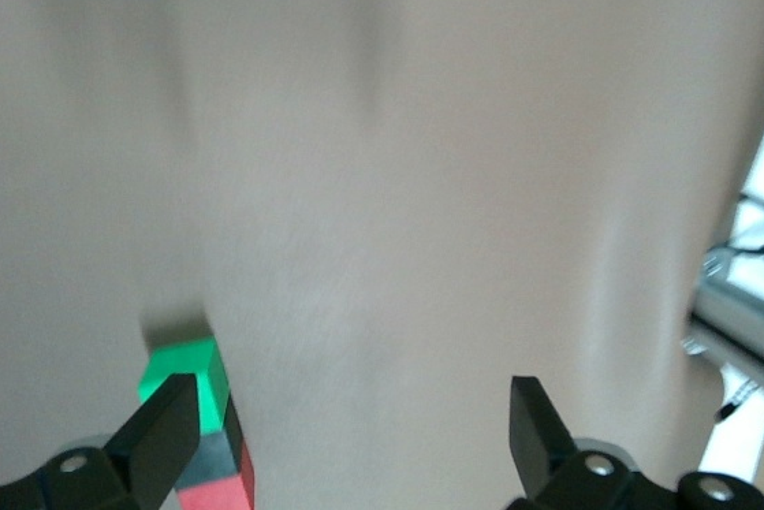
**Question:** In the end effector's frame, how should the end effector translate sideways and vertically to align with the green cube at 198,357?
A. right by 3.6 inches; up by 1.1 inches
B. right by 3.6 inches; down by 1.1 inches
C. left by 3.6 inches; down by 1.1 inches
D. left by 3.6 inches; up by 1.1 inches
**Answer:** C. left by 3.6 inches; down by 1.1 inches

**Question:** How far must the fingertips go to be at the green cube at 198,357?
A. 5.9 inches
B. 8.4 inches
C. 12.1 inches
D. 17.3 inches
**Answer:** A. 5.9 inches

